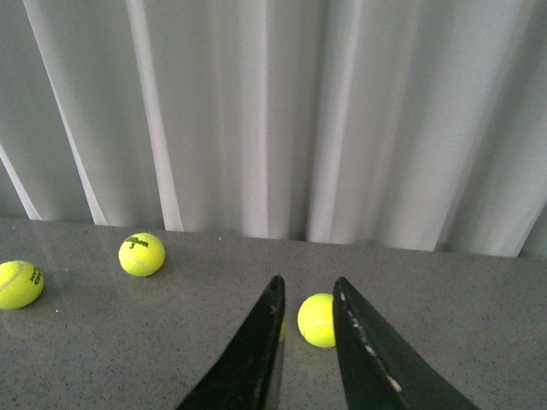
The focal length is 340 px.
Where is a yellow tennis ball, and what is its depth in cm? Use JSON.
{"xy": [316, 319], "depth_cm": 42.2}
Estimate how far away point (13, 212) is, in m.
0.690
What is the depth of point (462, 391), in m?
0.404
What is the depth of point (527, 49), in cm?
47.0
